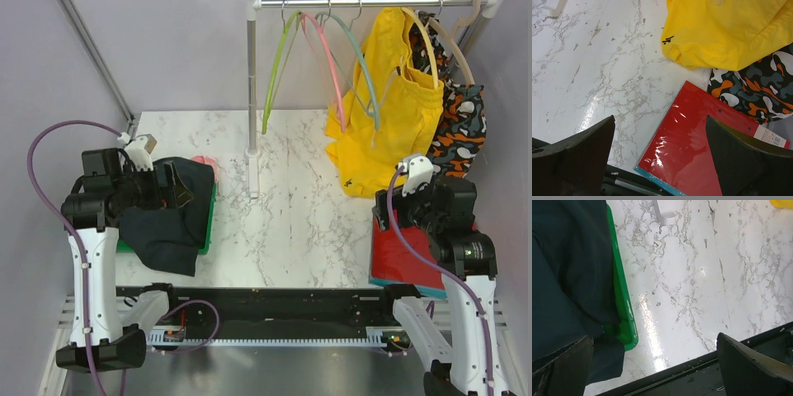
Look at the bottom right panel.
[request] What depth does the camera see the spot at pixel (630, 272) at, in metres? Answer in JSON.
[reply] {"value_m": 0.424}
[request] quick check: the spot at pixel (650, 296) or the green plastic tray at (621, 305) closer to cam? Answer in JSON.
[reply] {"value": "green plastic tray at (621, 305)"}
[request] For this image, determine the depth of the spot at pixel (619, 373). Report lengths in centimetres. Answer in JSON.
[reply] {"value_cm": 36.5}
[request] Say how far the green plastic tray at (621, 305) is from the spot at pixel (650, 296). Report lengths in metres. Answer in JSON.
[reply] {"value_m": 0.086}
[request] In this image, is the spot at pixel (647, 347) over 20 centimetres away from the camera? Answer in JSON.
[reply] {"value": true}
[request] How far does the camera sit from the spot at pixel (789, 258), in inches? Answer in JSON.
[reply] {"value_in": 23.3}
